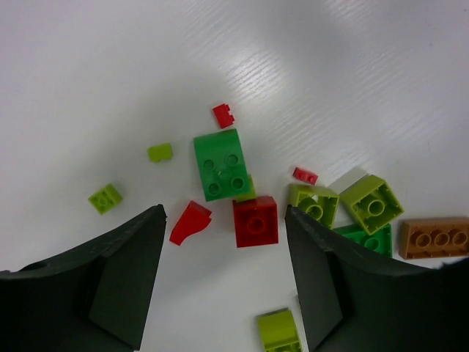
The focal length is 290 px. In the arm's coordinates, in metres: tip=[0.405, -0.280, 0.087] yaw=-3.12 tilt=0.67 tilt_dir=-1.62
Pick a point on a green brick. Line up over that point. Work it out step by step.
Green brick: pixel (218, 153)
Going straight down, the gripper lands at: (223, 190)
Gap right in the image ≈ -0.002 m
Gap up in the image ≈ 0.024 m
Image right, in the arm's axes = (cos(yaw), sin(yaw)) = (cos(-3.12), sin(-3.12)) = (-1.000, -0.022)
Image up, in the arm's axes = (-sin(yaw), cos(yaw)) = (0.022, -1.000)
Move = gap right × image right + gap up × image up = -0.002 × (-1.000, -0.022) + 0.024 × (0.022, -1.000) = (0.003, -0.024) m
New position = tip + move = (0.405, -0.280) + (0.003, -0.024) = (0.408, -0.304) m
Distance to move = √(0.003² + (-0.024)²) = 0.024 m
Lined up already (within 0.02 m)? 0.024 ≥ 0.02, so no
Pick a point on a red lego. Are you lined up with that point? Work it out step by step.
Red lego: pixel (256, 224)
Going straight down, the gripper lands at: (223, 190)
Gap right in the image ≈ 0.024 m
Gap up in the image ≈ -0.030 m
Image right, in the arm's axes = (cos(yaw), sin(yaw)) = (cos(-3.12), sin(-3.12)) = (-1.000, -0.022)
Image up, in the arm's axes = (-sin(yaw), cos(yaw)) = (0.022, -1.000)
Move = gap right × image right + gap up × image up = 0.024 × (-1.000, -0.022) + (-0.030) × (0.022, -1.000) = (-0.025, 0.029) m
New position = tip + move = (0.405, -0.280) + (-0.025, 0.029) = (0.380, -0.251) m
Distance to move = √((-0.025)² + 0.029²) = 0.038 m
Lined up (within 0.02 m)? 0.038 ≥ 0.02, so no
